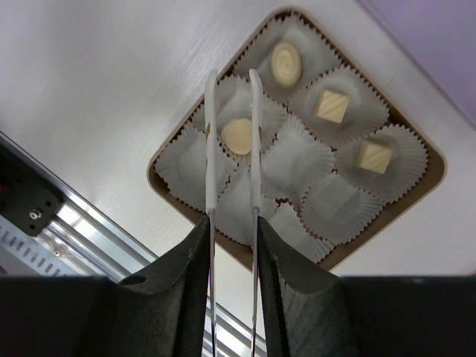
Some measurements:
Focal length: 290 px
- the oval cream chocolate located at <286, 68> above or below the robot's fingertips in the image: above
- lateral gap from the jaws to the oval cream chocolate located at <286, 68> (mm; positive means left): -45
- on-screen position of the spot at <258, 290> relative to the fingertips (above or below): below
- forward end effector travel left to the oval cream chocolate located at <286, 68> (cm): 14.9
